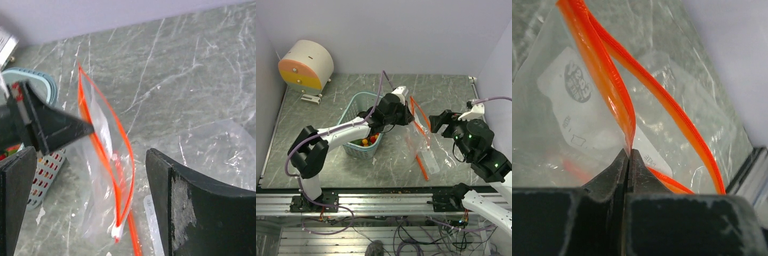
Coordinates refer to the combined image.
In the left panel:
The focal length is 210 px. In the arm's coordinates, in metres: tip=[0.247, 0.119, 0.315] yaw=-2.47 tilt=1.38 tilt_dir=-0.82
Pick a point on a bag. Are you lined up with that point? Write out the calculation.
Bag: at (103, 136)
Where the gripper would land if lowered straight down: (152, 205)
Error right in the image ~ -0.043 m
Error up in the image ~ 0.081 m
Image right, in the arm's axes = (cos(yaw), sin(yaw)) = (cos(-2.47), sin(-2.47)) = (-0.783, -0.622)
Image up, in the arm's axes = (-sin(yaw), cos(yaw)) = (0.622, -0.783)
Move = error right * image right + error up * image up = -0.043 * (-0.783, -0.622) + 0.081 * (0.622, -0.783) = (0.084, -0.037) m
New position = tip + move = (0.247, 0.119) + (0.084, -0.037) = (0.331, 0.082) m
Length of the move = sqrt(0.084**2 + (-0.037)**2) = 0.092 m
Lined up (within 0.02 m)? 0.092 >= 0.02, so no
